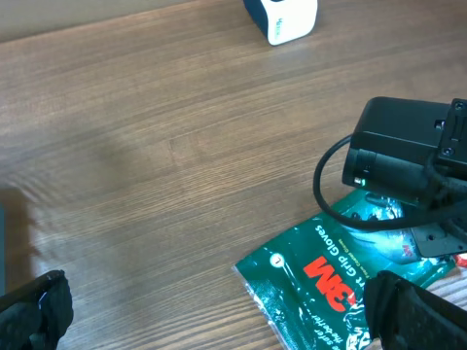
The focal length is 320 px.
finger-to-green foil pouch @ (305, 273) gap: 27.2 centimetres
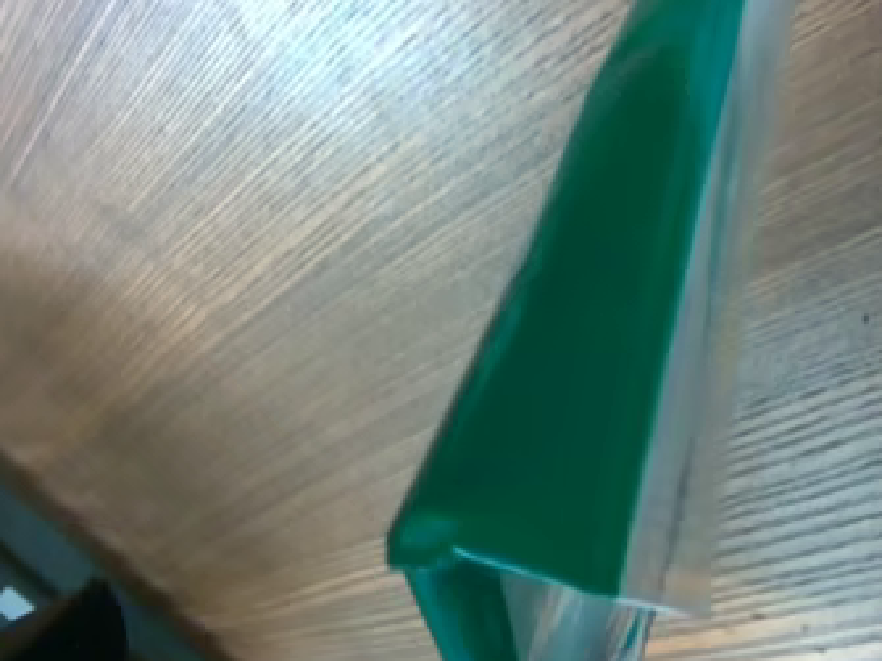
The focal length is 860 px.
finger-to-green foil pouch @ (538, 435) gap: 5.1 centimetres
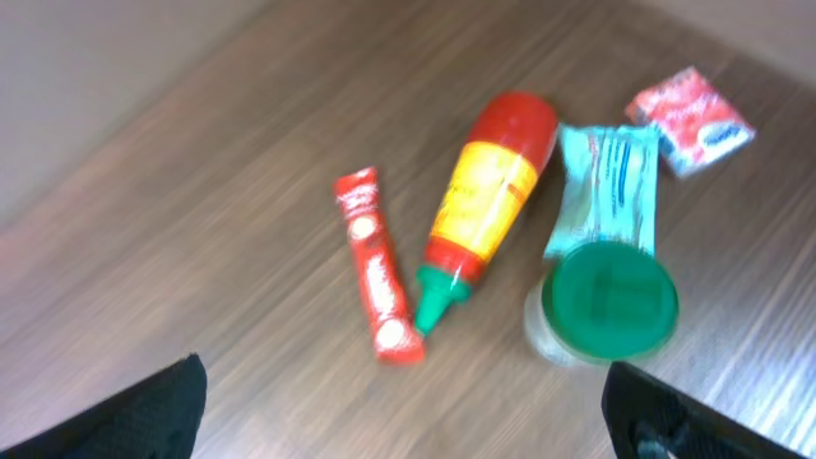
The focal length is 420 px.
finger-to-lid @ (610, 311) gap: 14.5 centimetres
